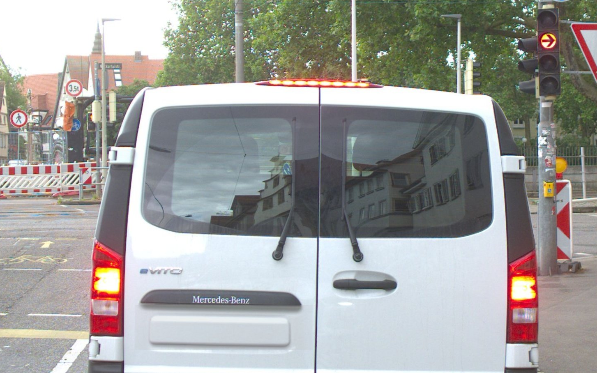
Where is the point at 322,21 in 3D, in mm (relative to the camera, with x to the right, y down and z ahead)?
(836, -5627, 48449)

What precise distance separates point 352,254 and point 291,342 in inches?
16.1

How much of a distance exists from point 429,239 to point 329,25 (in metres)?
42.8

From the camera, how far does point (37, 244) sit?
73.8 ft

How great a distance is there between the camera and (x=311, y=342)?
17.9 feet

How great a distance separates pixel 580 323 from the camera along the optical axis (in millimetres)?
12862

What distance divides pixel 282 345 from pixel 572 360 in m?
5.38

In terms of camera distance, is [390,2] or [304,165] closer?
[304,165]

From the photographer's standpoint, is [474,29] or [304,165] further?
[474,29]

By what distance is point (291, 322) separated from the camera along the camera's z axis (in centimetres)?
547

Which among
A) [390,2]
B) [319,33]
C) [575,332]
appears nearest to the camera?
[575,332]

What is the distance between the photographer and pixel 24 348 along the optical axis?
11.3 meters

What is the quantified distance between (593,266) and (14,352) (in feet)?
33.0

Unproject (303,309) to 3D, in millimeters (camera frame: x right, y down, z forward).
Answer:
(17, 471, 5414)

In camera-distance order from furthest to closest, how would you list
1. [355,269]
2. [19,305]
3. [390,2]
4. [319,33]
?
1. [319,33]
2. [390,2]
3. [19,305]
4. [355,269]

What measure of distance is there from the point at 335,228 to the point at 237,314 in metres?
0.50

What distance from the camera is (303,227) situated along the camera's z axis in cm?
545

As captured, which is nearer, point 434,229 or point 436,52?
point 434,229

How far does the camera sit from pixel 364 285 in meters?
5.44

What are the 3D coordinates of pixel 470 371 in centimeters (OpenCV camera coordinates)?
(67, 71, 544)

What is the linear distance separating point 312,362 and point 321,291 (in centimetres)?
28

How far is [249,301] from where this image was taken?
5.44m

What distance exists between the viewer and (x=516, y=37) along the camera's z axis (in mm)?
48935
